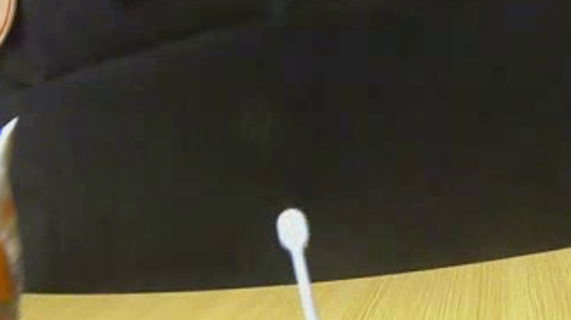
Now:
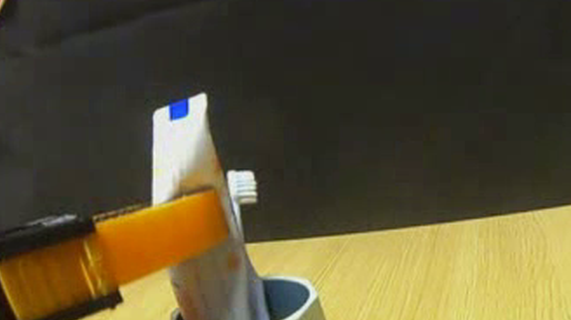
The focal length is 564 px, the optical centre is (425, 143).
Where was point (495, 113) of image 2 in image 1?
[544, 143]
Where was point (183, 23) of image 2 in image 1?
[205, 51]
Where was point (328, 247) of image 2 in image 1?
[364, 290]
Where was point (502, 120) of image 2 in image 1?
[551, 150]
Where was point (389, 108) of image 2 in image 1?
[430, 140]
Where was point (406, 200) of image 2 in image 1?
[449, 237]
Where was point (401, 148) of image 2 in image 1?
[443, 182]
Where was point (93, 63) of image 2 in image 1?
[107, 94]
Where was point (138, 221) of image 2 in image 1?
moved
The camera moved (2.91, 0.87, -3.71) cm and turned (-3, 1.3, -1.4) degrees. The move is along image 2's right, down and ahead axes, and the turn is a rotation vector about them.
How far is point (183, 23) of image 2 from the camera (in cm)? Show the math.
Match in image 1: (205, 51)
Lens distortion: too large to triangulate
Depth ~ 53.2 cm
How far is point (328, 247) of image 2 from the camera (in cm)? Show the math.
Match in image 1: (364, 290)
Lens distortion: too large to triangulate
Depth ~ 58.8 cm
